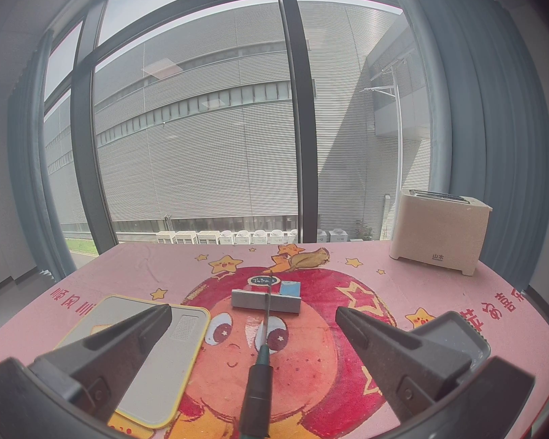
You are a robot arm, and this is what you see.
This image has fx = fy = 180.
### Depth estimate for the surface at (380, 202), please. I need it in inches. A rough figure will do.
33 inches

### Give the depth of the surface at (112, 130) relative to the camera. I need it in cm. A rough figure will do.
79 centimeters

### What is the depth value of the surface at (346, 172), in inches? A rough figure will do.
32 inches

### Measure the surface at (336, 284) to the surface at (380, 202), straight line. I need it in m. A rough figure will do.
0.69 meters

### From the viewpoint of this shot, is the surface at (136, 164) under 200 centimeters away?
Yep

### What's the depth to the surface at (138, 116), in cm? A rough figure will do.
77 centimeters

